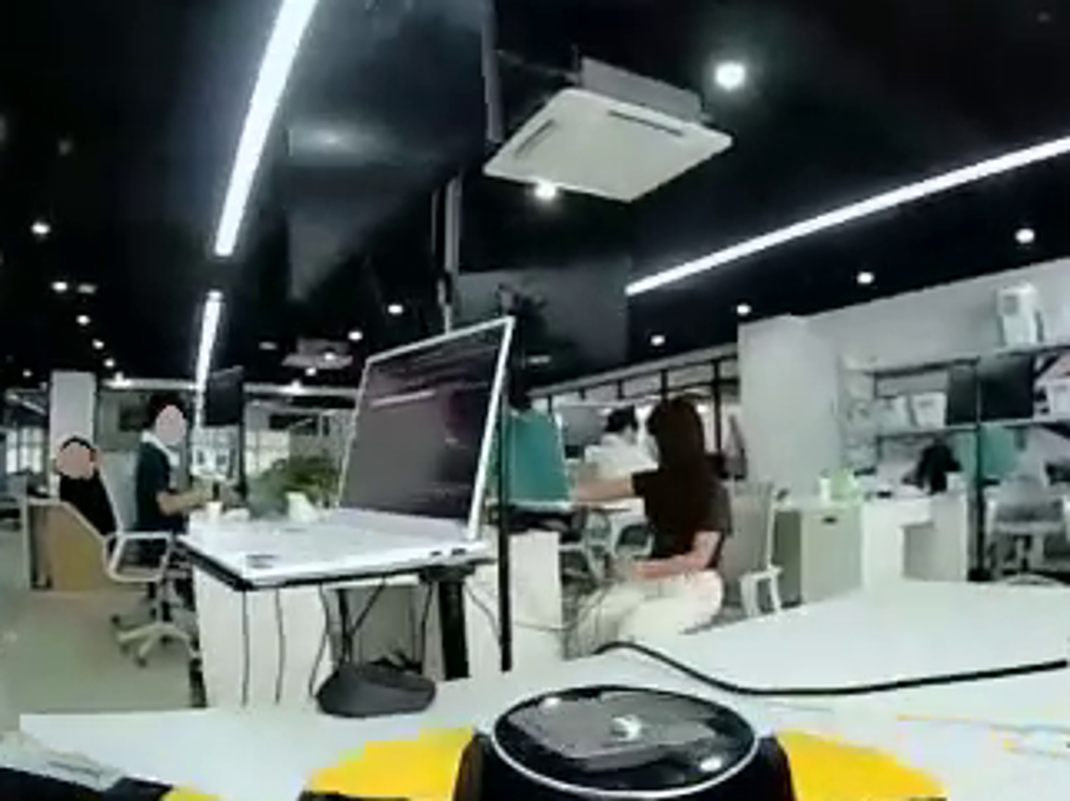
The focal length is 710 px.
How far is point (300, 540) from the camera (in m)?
0.732
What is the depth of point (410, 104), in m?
0.693
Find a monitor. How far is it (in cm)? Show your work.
Location: (427, 397)
Endpoints: (407, 515), (440, 338)
Size in the image = √((440 − 407)² + (515 − 338)²) = 180 px
Physical size ≈ 21.5 cm
Distance = focal length × physical size / size in the image = 710 × 21.5 / 180 = 84.8 cm
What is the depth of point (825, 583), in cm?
332.9
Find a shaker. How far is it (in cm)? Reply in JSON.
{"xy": [619, 789], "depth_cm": 8.8}
